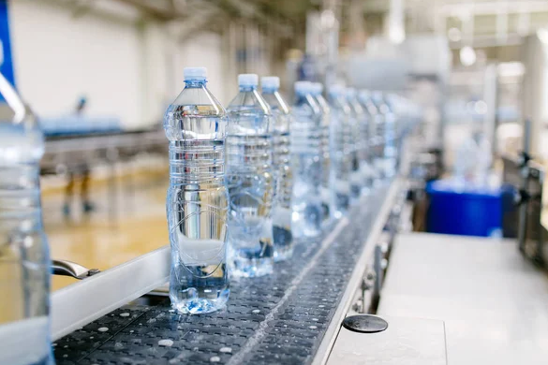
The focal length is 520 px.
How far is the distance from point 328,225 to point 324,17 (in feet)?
15.1

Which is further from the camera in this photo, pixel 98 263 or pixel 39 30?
pixel 39 30

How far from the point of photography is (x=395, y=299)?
1.38 metres

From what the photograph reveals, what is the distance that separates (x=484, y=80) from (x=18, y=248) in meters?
6.20

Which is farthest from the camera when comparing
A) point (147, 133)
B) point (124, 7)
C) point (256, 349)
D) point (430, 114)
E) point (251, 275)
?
point (124, 7)

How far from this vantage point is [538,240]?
165 cm

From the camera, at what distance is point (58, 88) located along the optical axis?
763cm

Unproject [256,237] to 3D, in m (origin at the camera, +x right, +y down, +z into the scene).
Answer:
(-0.04, 0.13, 1.22)

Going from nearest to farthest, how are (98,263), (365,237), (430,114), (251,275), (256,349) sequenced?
(256,349) < (251,275) < (365,237) < (98,263) < (430,114)

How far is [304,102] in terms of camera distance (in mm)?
1592

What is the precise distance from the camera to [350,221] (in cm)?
178

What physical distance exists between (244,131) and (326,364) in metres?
0.65

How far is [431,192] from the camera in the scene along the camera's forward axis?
366cm

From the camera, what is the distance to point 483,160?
4.31m

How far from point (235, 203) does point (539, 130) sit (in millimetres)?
4267

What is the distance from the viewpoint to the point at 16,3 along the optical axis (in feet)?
22.4

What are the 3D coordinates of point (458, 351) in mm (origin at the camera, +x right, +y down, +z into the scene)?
(374, 343, 1051)

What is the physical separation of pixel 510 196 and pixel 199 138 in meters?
1.70

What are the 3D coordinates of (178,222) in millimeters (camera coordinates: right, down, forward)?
(-187, 78, 1016)

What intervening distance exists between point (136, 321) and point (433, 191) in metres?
3.06

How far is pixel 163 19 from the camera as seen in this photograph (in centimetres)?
863

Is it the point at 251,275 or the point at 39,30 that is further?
the point at 39,30

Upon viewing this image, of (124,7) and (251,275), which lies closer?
(251,275)
